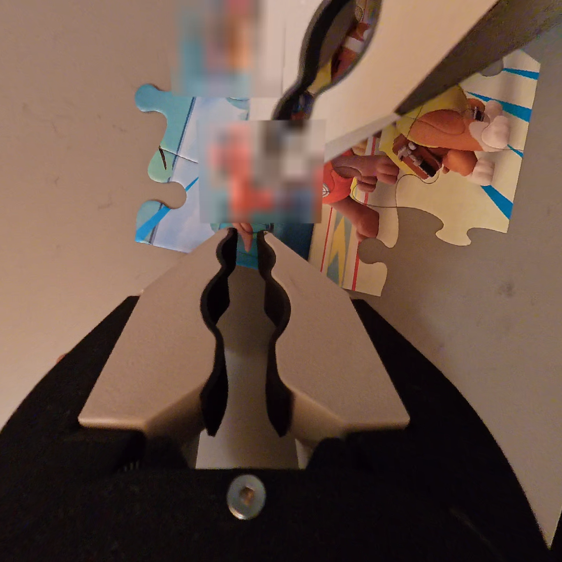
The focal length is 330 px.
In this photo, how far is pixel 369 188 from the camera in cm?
16.4

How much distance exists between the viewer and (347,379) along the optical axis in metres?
0.075

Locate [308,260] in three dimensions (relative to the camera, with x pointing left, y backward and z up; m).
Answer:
(-0.012, -0.159, 0.010)

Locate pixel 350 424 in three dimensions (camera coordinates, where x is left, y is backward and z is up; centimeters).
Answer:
(-1.3, -6.7, -2.8)

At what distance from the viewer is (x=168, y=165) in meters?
0.147

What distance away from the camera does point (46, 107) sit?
0.447 feet

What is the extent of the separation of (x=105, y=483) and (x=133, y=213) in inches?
4.73

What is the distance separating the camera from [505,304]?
177 millimetres

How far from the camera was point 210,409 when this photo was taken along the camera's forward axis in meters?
0.071

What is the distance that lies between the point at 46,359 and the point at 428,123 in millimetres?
211

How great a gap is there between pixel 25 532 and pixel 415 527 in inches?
2.24

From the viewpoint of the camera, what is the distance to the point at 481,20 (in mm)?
87

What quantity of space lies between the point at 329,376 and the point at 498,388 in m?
0.144

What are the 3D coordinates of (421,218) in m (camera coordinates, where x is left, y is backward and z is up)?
(-0.067, -0.169, 0.031)

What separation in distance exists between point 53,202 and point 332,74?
0.143 metres

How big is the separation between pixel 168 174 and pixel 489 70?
0.168 m

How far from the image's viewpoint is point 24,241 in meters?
0.136

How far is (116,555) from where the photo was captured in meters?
0.043
